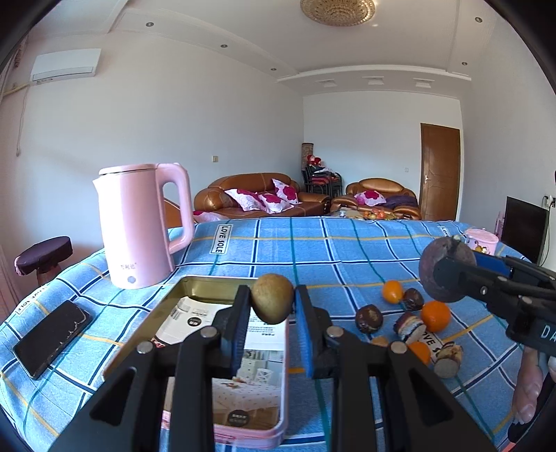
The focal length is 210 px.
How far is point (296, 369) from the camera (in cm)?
18.5
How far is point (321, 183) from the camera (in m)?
3.892
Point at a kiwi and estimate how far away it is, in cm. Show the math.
Pixel: (272, 301)
Opposite edges: (272, 273), (272, 324)
Size in the image = 324 - 273 = 51 px
Actual size ~ 2.8 cm
Depth = focal length * actual size / size in the image = 210 * 2.8 / 51 = 11.5 cm
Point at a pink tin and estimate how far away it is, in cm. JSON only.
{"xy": [195, 289], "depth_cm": 29.2}
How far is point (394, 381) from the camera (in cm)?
4.9
